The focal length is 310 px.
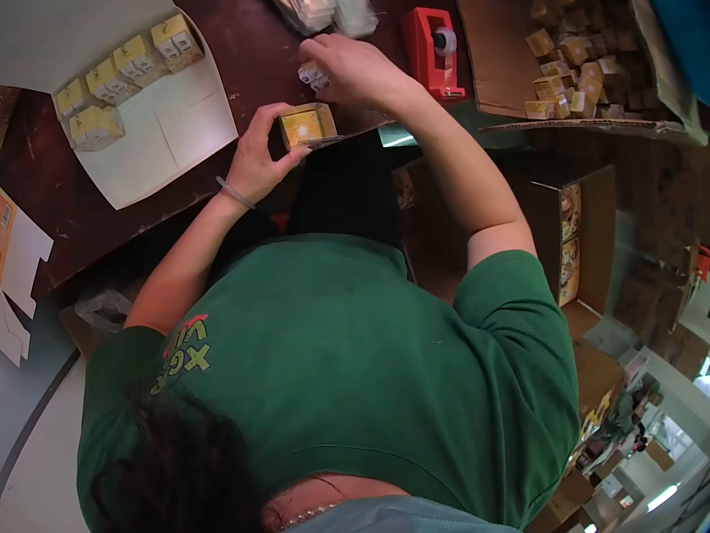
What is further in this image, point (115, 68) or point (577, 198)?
point (577, 198)

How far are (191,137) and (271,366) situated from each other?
32.2cm

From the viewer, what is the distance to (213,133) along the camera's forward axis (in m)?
0.346

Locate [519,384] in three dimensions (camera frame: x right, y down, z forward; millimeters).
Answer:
(121, 85, 186)

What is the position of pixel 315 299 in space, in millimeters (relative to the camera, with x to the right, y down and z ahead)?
(-34, 28, 262)

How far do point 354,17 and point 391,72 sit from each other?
136mm

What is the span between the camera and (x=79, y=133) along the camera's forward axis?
0.229 m

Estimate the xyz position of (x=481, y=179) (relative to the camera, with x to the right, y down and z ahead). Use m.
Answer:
(0.143, -0.095, 0.311)

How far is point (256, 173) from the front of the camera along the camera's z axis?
33.3 centimetres

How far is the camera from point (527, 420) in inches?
6.63

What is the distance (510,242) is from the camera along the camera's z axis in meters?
0.326

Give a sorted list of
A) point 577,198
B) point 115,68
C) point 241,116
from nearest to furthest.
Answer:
point 115,68 → point 241,116 → point 577,198

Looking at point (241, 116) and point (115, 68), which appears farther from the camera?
point (241, 116)

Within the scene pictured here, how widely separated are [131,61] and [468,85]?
511mm

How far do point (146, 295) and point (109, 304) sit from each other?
35.5 cm

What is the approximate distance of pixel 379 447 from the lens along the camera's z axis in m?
0.170

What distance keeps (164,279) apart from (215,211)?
10.9 centimetres

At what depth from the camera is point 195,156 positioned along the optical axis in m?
0.348

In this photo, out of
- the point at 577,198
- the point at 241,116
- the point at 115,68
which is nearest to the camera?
the point at 115,68

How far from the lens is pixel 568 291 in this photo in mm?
705

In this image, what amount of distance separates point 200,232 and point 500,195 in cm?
36.8

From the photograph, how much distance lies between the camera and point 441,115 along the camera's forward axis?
29.1cm

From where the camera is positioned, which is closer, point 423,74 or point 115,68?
point 115,68
